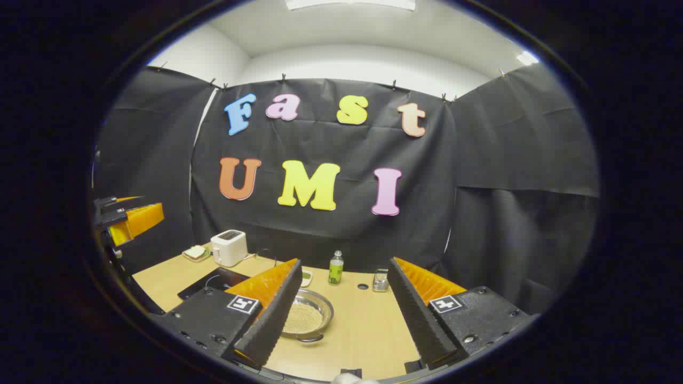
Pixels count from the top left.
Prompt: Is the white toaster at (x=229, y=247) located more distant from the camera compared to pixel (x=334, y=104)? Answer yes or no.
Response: no

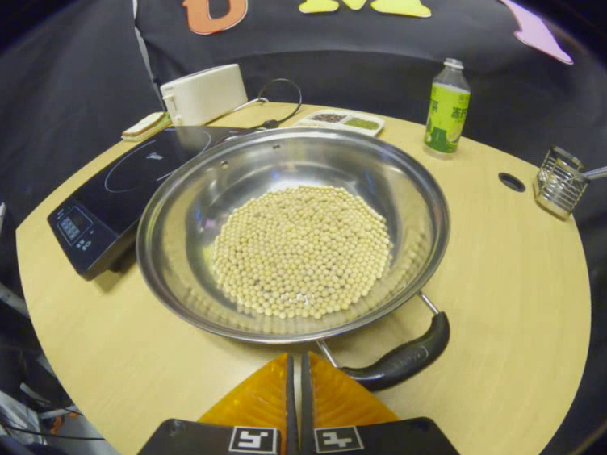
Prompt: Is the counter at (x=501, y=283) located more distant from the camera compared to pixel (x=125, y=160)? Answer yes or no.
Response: no

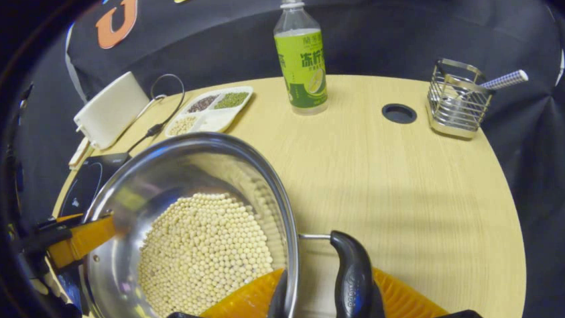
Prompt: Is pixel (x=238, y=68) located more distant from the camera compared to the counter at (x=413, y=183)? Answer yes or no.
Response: yes

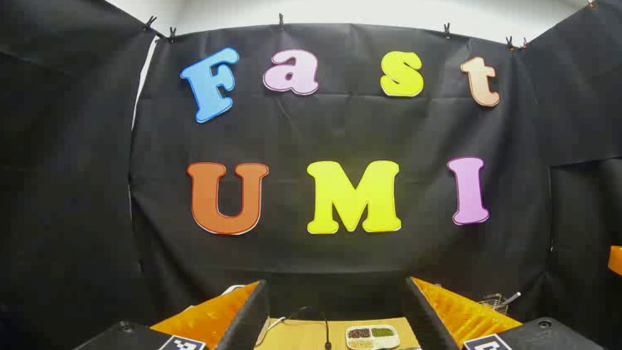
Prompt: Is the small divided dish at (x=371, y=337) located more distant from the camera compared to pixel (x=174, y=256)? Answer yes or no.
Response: no

